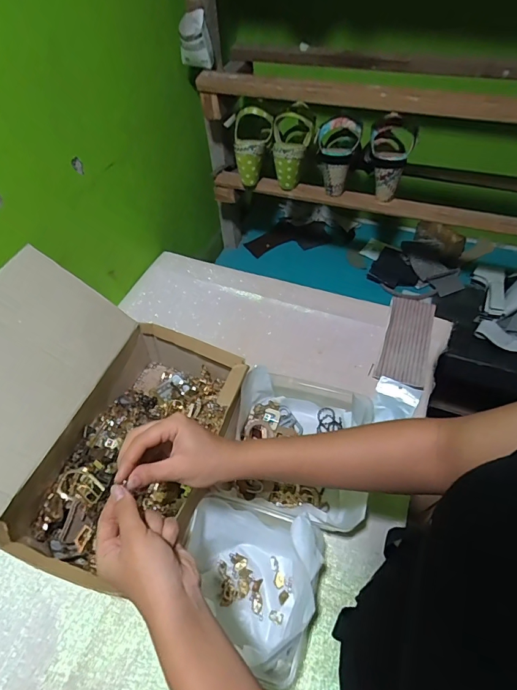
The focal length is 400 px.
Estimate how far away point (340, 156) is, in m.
0.733
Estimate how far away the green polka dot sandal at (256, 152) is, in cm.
81.4
